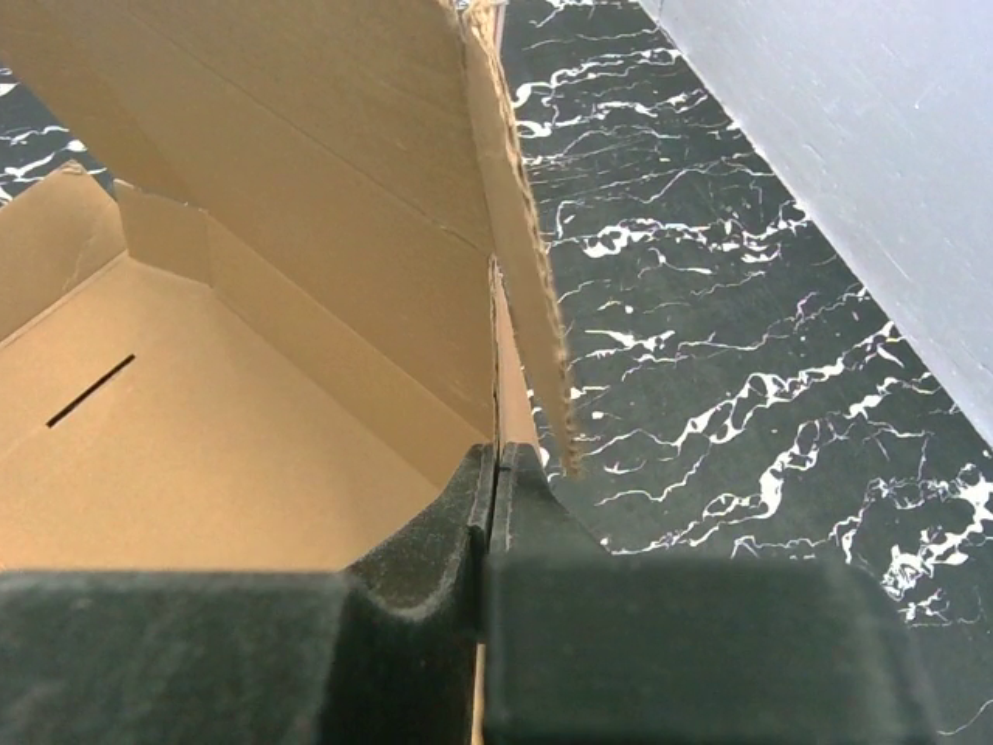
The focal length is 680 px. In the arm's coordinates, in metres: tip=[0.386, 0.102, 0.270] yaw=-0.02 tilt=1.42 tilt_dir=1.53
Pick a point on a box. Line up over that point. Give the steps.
Box: at (197, 368)
Where the gripper would land: (445, 651)
Gap right in the picture ≈ -0.159 m
Gap up in the picture ≈ 0.156 m
Picture right, in the arm's axes = (cos(yaw), sin(yaw)) = (cos(-0.02), sin(-0.02)) = (1.000, -0.020)
Picture up, in the arm's axes = (-sin(yaw), cos(yaw)) = (0.020, 1.000)
Move = gap right × picture right + gap up × picture up = -0.159 × (1.000, -0.020) + 0.156 × (0.020, 1.000) = (-0.156, 0.159) m
New position = tip + move = (0.386, 0.102) + (-0.156, 0.159) = (0.230, 0.261) m
Distance to move = √((-0.156)² + 0.159²) = 0.223 m
Lined up before the move (within 0.02 m)? 0.223 ≥ 0.02, so no
